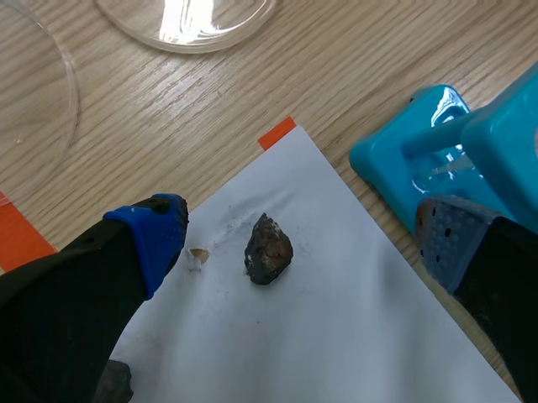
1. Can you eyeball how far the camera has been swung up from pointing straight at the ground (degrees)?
8
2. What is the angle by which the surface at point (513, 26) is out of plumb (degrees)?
90
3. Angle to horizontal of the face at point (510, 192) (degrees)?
85
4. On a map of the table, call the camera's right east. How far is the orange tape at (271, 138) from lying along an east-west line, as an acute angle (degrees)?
38
